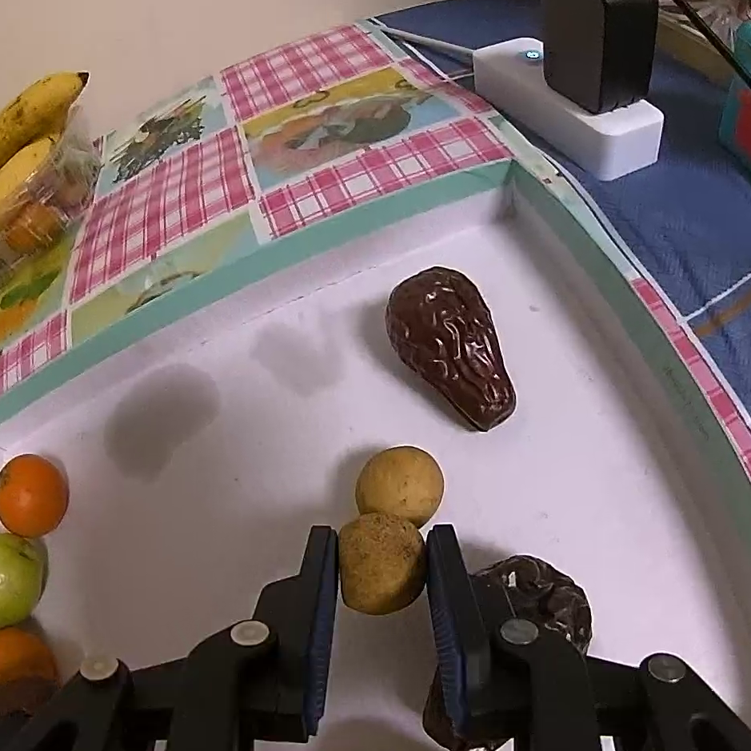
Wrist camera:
Query: If the wrist camera were rolled a full turn about its viewing axis before the shot, which side of the small tan round fruit near (380, 549) would the power strip near (611, 144) appear on, left or right?
Result: right
Query: Reading the image from its right edge, does the small tan round fruit near (380, 549) come later than the power strip near (611, 144)?
Result: yes
Query: If a cord tied at the lens exactly reached the small tan round fruit near (380, 549), would it be too short for the power strip near (611, 144)?
Result: yes
